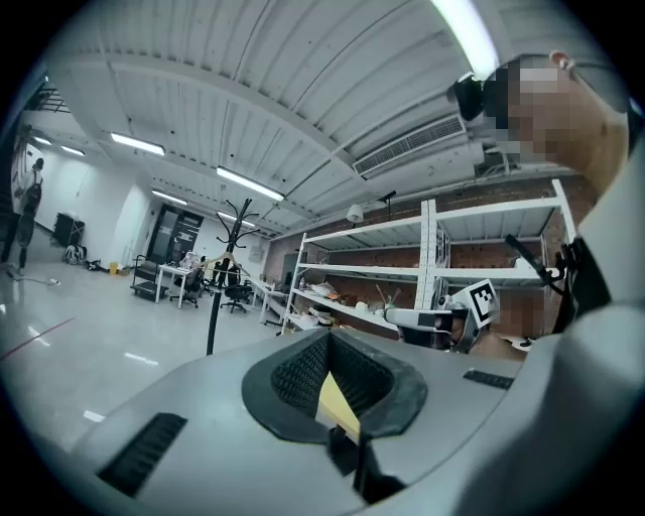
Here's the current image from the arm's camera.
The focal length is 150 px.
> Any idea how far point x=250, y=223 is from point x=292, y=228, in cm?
145.7 cm
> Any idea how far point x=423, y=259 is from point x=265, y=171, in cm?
282.8 cm
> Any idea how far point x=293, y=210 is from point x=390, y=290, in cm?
281.8 cm
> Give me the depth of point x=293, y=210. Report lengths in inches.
140.3 in
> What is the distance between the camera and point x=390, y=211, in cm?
213.0 cm
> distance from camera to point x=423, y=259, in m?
0.985 m
